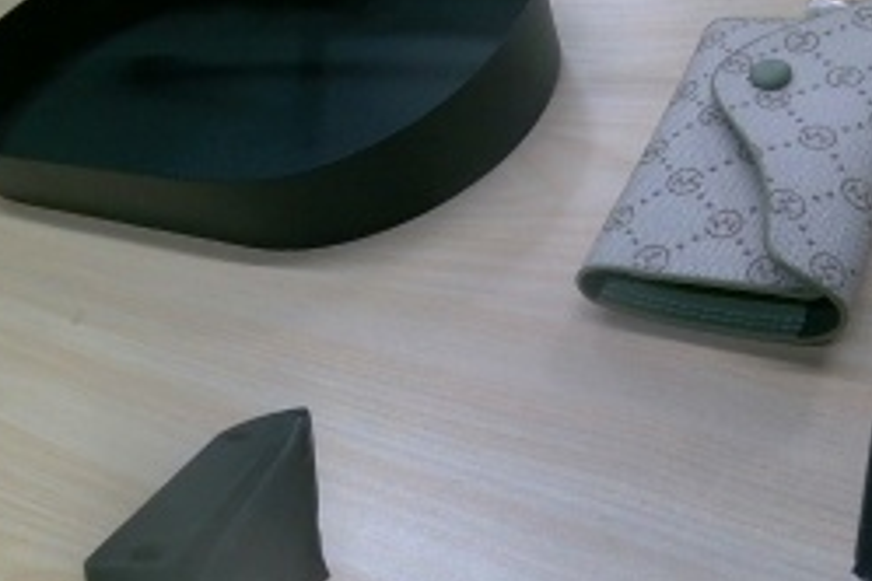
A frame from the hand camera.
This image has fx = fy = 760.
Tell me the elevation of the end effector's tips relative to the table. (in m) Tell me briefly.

I'd estimate 0.055 m.

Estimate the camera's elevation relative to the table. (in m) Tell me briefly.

It's 0.150 m up.

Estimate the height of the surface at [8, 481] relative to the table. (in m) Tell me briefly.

Its height is 0.000 m.

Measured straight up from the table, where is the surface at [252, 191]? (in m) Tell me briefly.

It's 0.025 m up.

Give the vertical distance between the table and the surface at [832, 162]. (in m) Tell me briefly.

It's 0.026 m up.

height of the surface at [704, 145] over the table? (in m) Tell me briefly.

It's 0.022 m up.

